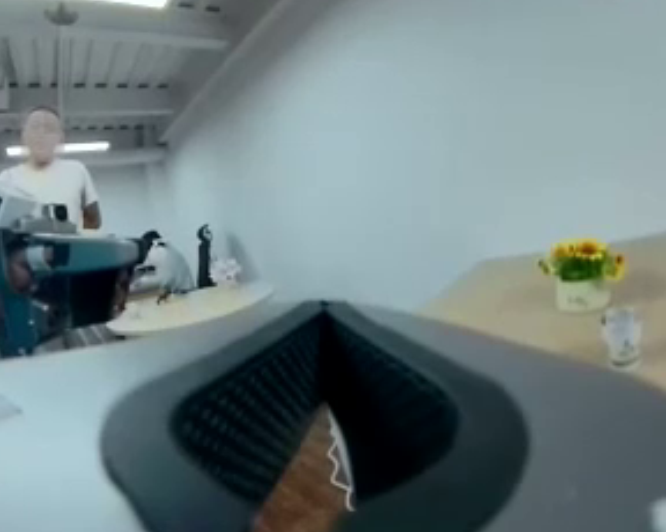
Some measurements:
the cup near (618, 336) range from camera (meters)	0.524
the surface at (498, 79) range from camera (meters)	1.207
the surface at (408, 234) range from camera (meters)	1.809
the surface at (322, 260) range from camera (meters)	2.351
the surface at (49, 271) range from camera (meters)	0.265
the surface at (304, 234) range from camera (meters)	2.418
